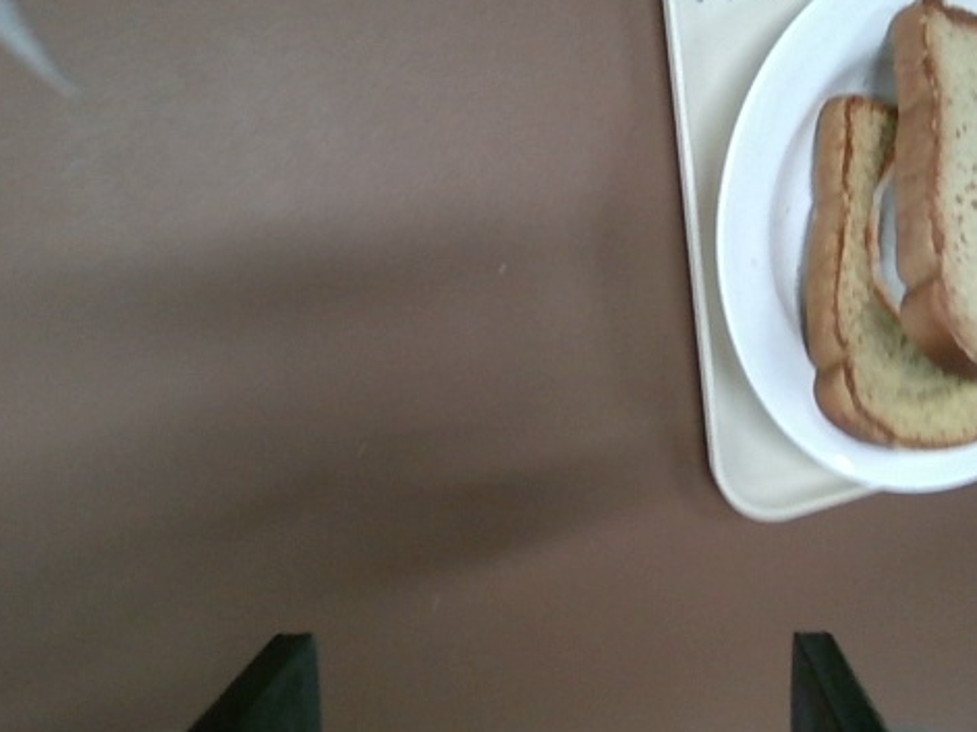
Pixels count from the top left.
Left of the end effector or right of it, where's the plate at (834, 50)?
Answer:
Right
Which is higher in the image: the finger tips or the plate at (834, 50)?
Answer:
The plate at (834, 50)
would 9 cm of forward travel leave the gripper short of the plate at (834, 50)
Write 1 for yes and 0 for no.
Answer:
1
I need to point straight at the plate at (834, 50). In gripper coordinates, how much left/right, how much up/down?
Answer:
10.1 cm to the right / 16.6 cm up
